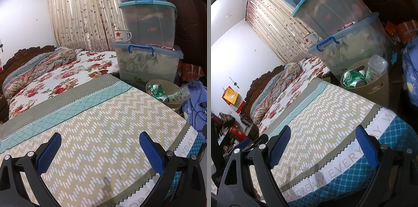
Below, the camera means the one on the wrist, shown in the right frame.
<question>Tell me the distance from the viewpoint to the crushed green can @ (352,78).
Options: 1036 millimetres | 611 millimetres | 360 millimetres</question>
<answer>360 millimetres</answer>
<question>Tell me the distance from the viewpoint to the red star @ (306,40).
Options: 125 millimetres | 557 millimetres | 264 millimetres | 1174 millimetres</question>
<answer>557 millimetres</answer>
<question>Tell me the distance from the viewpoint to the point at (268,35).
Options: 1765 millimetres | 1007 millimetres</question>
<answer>1765 millimetres</answer>
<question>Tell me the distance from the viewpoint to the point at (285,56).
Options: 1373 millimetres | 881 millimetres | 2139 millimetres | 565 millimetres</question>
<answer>2139 millimetres</answer>
